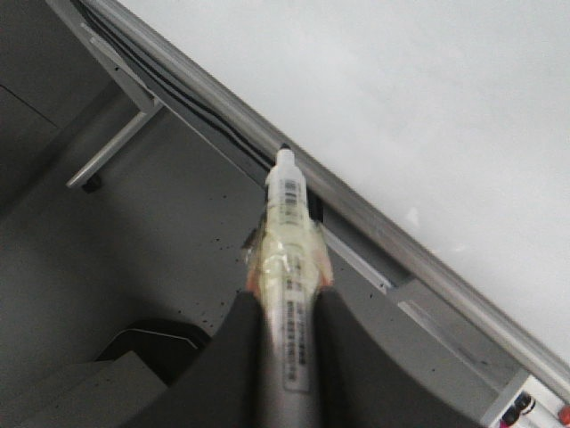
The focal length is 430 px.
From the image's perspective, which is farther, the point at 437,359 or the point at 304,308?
the point at 437,359

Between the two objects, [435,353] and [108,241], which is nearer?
[435,353]

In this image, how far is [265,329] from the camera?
0.330 ft

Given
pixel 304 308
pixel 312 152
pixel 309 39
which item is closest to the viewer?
pixel 304 308

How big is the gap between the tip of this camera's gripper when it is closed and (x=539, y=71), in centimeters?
14.1

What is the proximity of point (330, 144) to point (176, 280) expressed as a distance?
3.093 ft

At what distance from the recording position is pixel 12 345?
43.52 inches

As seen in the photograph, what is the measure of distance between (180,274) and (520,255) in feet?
3.28

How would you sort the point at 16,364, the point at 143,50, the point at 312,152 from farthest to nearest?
the point at 16,364 → the point at 143,50 → the point at 312,152

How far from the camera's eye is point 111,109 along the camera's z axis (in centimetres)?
119.7

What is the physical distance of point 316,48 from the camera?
9.17 inches

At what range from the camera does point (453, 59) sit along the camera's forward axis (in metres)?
0.19

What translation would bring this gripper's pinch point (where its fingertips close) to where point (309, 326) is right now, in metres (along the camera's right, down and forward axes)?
(0.004, -0.004, -0.017)

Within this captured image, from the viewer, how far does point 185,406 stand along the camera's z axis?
6.6 cm

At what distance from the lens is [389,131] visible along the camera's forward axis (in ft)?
0.75

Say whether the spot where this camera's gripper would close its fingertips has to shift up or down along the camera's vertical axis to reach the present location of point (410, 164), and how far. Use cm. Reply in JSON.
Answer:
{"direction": "up", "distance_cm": 5.3}

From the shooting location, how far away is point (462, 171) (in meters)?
0.21

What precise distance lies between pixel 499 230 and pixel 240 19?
0.599 ft

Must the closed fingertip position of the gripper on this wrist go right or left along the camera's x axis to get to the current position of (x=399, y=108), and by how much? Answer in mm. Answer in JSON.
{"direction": "right", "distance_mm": 55}

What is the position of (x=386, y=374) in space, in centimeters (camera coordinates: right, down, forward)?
(1.7, 2.9, 7.5)

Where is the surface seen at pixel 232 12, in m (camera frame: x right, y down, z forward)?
(-0.033, -0.112, 0.257)

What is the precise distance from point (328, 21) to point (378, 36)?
2.9 cm

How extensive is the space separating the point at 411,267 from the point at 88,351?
1053mm

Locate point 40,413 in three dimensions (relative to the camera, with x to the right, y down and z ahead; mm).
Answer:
(-347, 291, 614)

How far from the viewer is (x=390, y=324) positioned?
3.396ft

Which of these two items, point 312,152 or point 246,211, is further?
point 246,211
